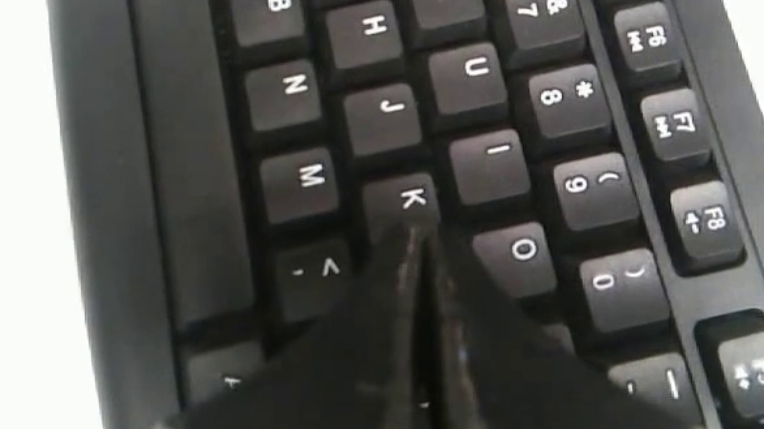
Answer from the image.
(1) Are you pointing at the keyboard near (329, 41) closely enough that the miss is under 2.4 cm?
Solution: no
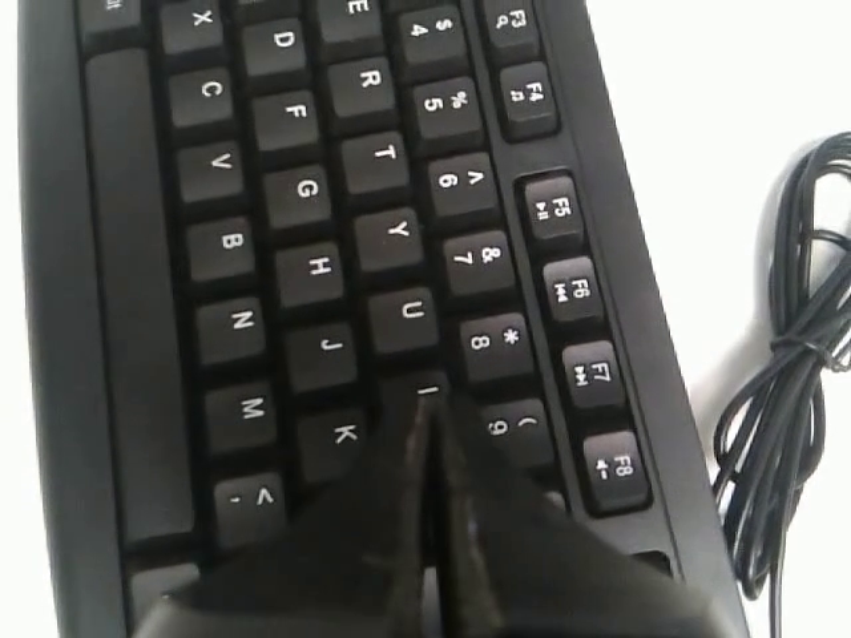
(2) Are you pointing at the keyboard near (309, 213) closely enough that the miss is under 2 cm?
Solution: no
